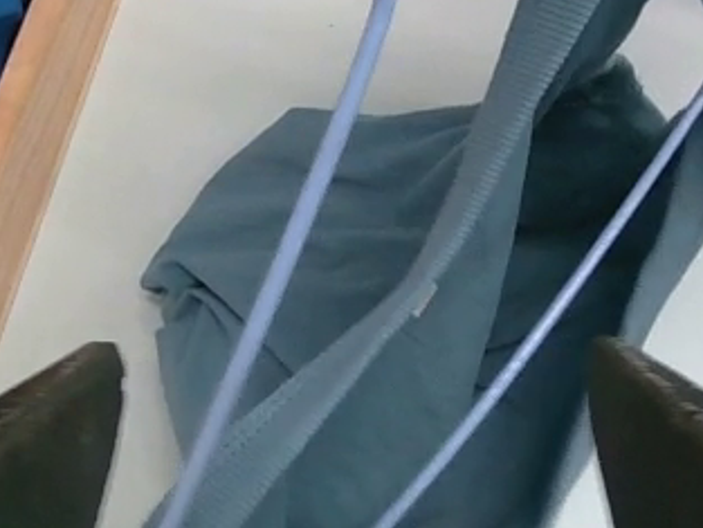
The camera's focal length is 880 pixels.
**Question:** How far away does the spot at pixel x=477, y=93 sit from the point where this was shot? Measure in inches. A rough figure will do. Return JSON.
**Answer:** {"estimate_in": 18}

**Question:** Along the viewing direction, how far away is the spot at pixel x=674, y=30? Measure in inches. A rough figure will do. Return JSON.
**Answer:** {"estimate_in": 19}

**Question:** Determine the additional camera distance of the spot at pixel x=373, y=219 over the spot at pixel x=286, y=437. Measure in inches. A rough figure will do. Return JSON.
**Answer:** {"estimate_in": 9}

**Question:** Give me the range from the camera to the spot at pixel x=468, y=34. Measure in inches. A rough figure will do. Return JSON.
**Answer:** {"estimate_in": 19}

